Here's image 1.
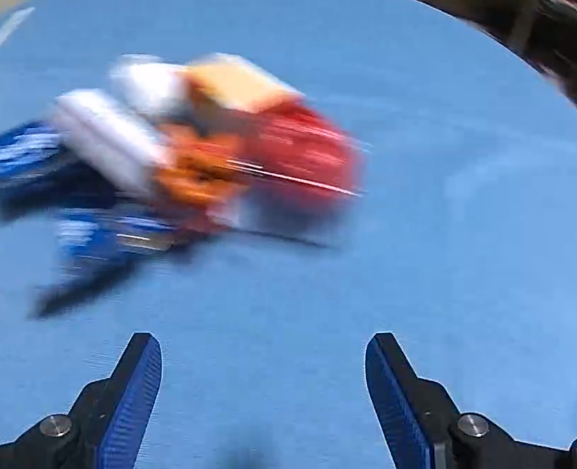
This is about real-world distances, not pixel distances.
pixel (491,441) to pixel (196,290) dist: 19.2 centimeters.
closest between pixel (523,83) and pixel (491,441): Pixel (491,441).
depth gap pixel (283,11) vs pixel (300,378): 29.9 centimeters.
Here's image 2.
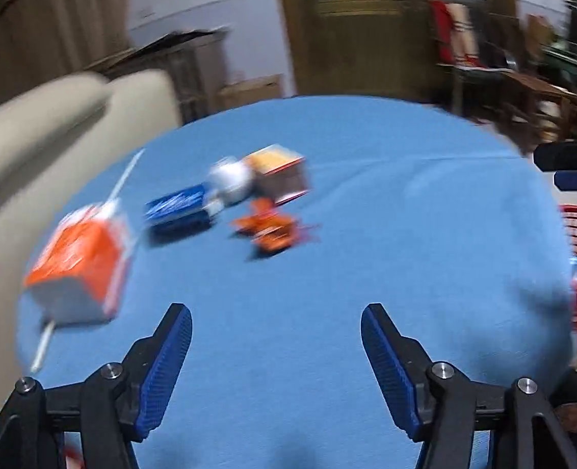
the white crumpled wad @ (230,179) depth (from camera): 40.5 centimeters.
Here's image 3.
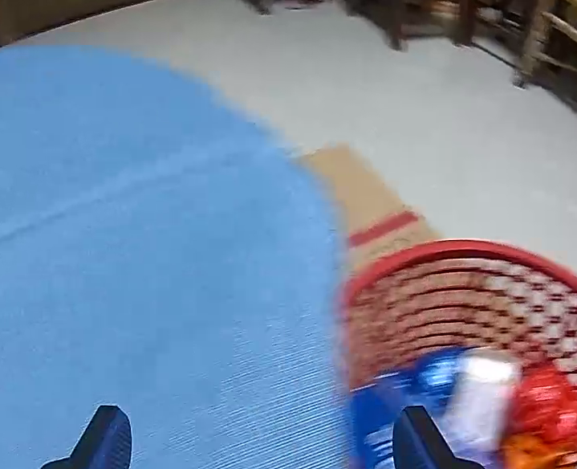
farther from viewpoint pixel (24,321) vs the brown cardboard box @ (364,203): The brown cardboard box @ (364,203).
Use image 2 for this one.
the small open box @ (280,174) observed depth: 39.1 centimeters.
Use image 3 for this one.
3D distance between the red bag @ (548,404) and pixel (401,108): 128.8 centimeters.
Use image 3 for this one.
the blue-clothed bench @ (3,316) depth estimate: 23.3 centimeters.
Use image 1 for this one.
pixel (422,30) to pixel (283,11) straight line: 19.2 centimeters.
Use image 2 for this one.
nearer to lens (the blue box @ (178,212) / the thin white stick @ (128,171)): The blue box.
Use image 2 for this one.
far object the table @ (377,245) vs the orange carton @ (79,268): The table.
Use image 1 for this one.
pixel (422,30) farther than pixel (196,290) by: 28.8 centimeters.
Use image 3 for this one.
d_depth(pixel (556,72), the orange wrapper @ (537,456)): 144.5 centimeters.
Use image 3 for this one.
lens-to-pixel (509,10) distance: 173.7 centimeters.
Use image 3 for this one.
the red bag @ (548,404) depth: 27.3 centimeters.
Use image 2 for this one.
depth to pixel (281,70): 242.4 centimeters.
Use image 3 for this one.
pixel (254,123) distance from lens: 36.5 centimeters.
